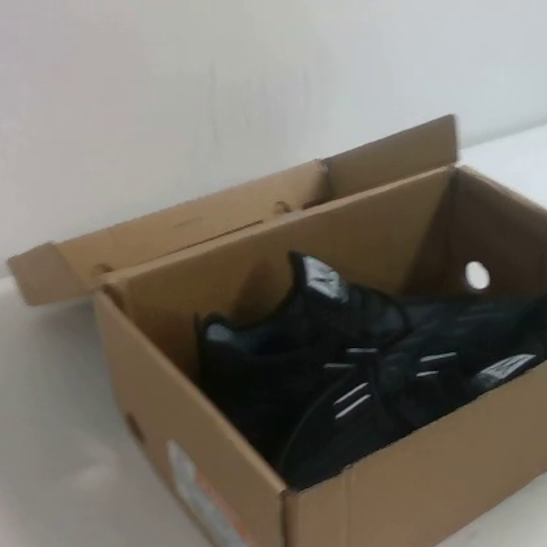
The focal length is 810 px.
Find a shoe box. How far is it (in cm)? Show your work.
Location: (388, 210)
Opposite edges: (145, 454), (526, 200)
Apparent size = sqrt((526 - 145)^2 + (454 - 200)^2) = 458 px
Physical size: about 33.7 cm
Distance from the camera = focal length * physical size / apparent size = 810 * 33.7 / 458 = 59.6 cm
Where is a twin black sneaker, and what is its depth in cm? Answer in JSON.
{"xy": [350, 367], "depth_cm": 55.6}
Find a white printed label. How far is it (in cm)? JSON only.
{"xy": [204, 500], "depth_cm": 48.0}
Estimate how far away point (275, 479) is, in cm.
38.9
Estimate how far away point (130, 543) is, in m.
0.509
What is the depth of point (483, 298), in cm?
65.5
